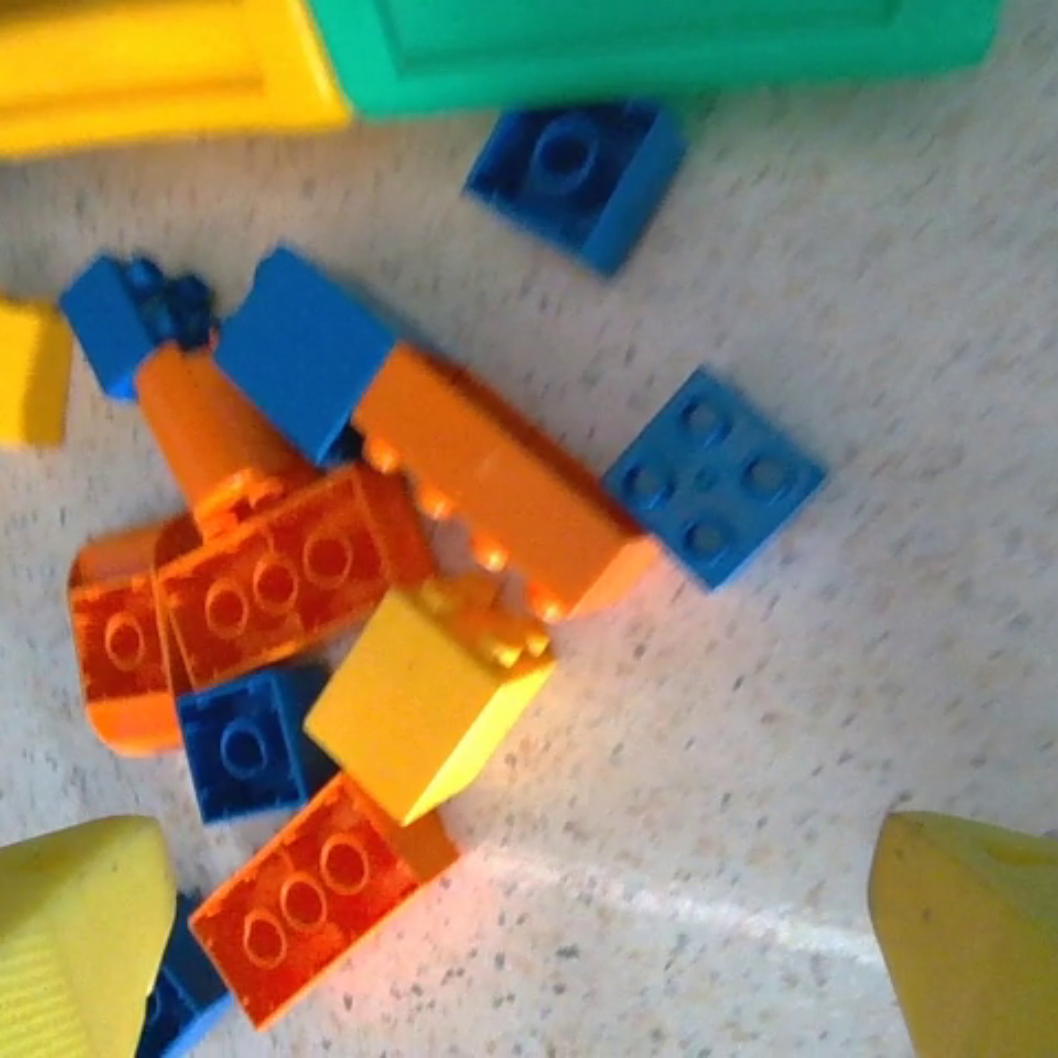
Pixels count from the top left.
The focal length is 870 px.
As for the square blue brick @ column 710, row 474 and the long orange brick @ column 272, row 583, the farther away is the long orange brick.
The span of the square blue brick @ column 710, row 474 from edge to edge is 3 cm.
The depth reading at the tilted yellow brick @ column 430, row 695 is 17 cm.
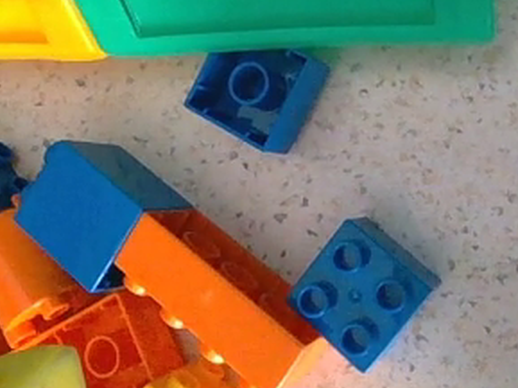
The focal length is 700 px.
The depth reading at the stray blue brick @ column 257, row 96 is 22 cm.
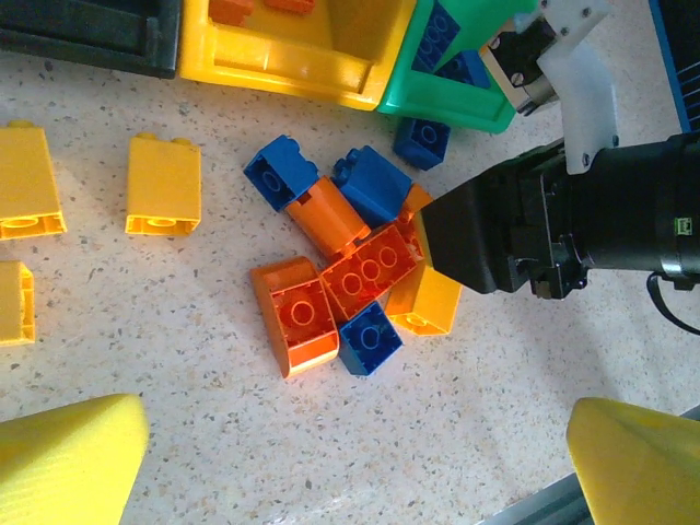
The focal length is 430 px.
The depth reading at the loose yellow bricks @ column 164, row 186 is 20 cm.
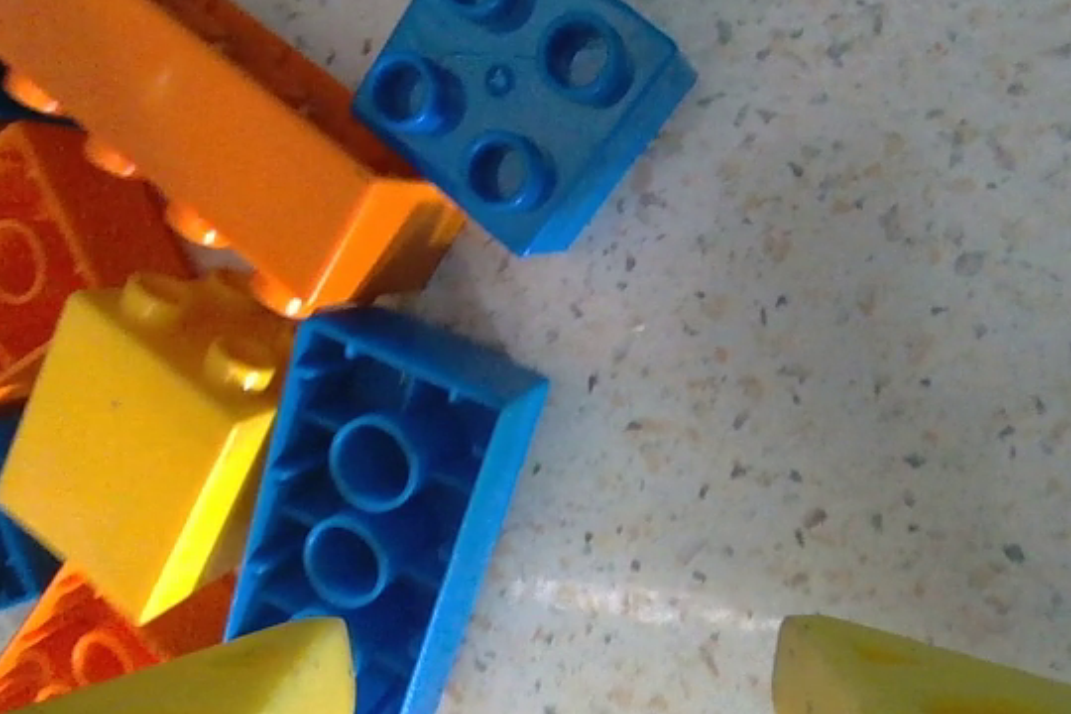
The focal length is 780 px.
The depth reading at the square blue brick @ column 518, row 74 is 9 cm.
